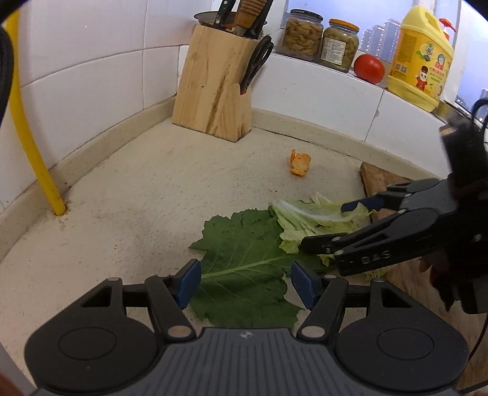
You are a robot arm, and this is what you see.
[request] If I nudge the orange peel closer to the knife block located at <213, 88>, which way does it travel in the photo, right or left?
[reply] left
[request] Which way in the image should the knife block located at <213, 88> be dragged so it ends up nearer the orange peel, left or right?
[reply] right
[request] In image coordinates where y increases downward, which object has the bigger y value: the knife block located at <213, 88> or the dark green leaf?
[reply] the dark green leaf
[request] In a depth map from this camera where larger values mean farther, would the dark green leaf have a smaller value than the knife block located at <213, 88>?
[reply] yes
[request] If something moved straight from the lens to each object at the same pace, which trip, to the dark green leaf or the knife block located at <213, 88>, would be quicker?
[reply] the dark green leaf
